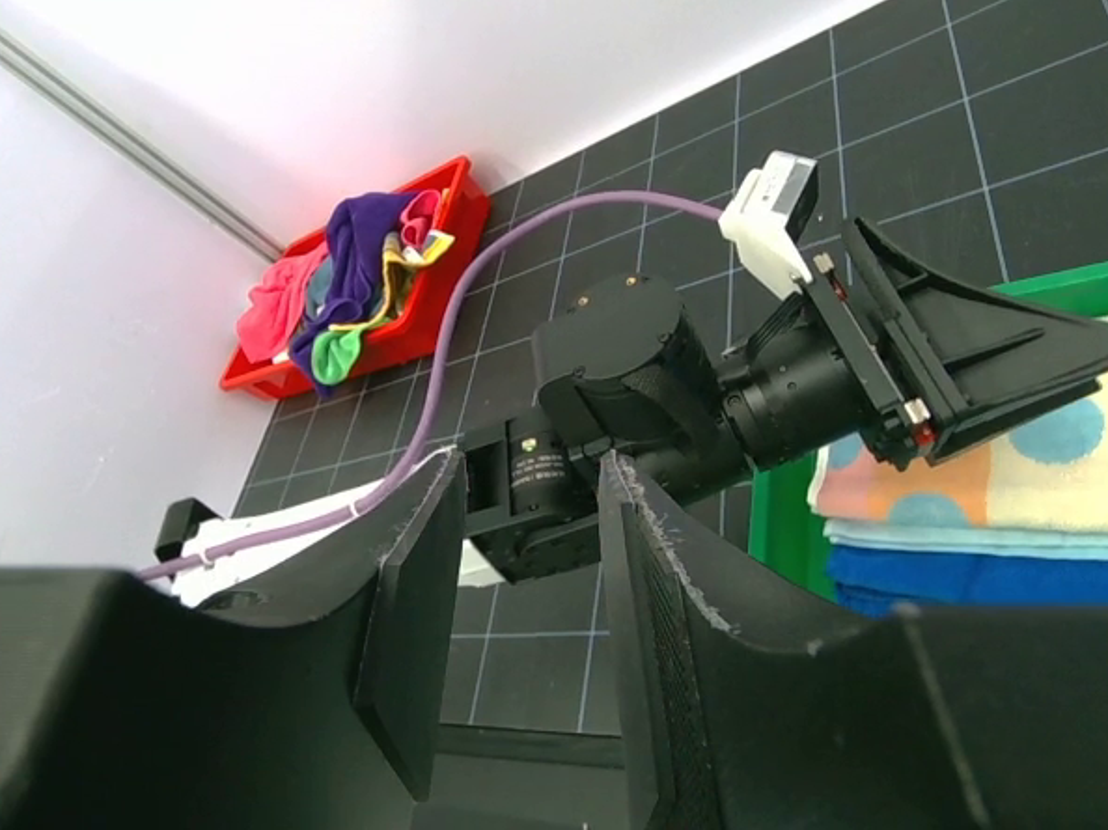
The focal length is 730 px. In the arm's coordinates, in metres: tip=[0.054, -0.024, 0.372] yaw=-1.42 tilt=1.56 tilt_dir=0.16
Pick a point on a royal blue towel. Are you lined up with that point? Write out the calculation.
Royal blue towel: pixel (872, 577)
Going straight down, the gripper lands at: (971, 775)
Offset right in the picture ~ -0.012 m
Offset up in the picture ~ 0.099 m
Picture right, in the arm's axes = (cos(yaw), sin(yaw)) = (cos(-1.42), sin(-1.42)) = (0.150, -0.989)
Picture up, in the arm's axes = (-sin(yaw), cos(yaw)) = (0.989, 0.150)
Move = offset right * picture right + offset up * picture up = -0.012 * (0.150, -0.989) + 0.099 * (0.989, 0.150) = (0.096, 0.027) m
Goal = tip + move = (0.054, -0.024) + (0.096, 0.027) = (0.150, 0.003) m
Distance to move = sqrt(0.096**2 + 0.027**2) = 0.100 m
Lined up (within 0.02 m)? 0.100 >= 0.02, so no
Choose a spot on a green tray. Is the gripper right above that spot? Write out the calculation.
Green tray: pixel (789, 541)
Going straight down, the gripper lands at: (971, 775)
Offset right in the picture ~ -0.053 m
Offset up in the picture ~ 0.131 m
Picture right, in the arm's axes = (cos(yaw), sin(yaw)) = (cos(-1.42), sin(-1.42)) = (0.150, -0.989)
Picture up, in the arm's axes = (-sin(yaw), cos(yaw)) = (0.989, 0.150)
Move = offset right * picture right + offset up * picture up = -0.053 * (0.150, -0.989) + 0.131 * (0.989, 0.150) = (0.122, 0.072) m
Goal = tip + move = (0.054, -0.024) + (0.122, 0.072) = (0.176, 0.048) m
Distance to move = sqrt(0.122**2 + 0.072**2) = 0.142 m
Lined up (within 0.02 m)? 0.142 >= 0.02, so no
